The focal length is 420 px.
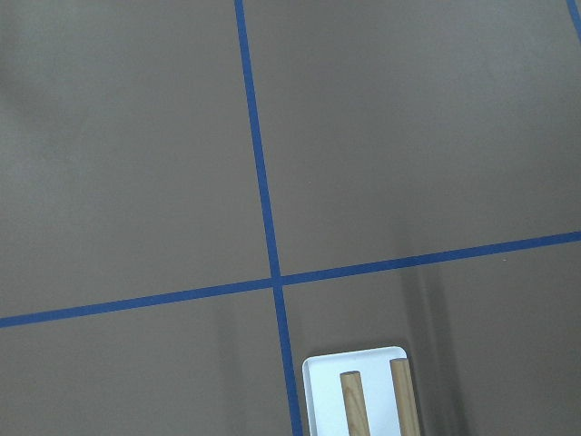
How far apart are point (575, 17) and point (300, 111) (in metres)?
0.355

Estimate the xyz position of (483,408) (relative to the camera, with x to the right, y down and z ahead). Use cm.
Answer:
(19.3, 18.8, 42.2)

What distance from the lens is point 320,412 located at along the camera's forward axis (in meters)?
0.422

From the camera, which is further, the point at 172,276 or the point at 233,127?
the point at 233,127

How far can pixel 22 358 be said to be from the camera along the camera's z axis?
0.441m

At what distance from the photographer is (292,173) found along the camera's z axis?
0.475m

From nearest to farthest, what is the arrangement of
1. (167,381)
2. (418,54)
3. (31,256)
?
1. (167,381)
2. (31,256)
3. (418,54)

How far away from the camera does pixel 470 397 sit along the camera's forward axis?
425 millimetres

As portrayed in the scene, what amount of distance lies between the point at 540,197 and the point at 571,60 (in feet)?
0.579

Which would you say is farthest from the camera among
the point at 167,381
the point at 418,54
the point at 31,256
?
the point at 418,54

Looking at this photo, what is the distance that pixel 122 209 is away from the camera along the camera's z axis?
471 millimetres

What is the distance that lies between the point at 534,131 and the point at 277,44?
31.4 cm

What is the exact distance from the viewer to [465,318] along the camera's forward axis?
0.440 m

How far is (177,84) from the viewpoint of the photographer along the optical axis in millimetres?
500

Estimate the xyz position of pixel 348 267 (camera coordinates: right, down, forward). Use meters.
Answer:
(0.061, 0.050, 0.453)

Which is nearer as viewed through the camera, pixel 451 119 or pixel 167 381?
pixel 167 381

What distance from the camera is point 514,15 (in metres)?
0.509

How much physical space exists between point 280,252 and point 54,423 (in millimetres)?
290

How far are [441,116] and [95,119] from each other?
401 millimetres

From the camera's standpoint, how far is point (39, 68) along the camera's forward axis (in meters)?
0.508

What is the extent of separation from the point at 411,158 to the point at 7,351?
48.3cm

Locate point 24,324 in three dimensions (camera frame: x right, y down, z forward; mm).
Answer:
(-283, 111, 448)
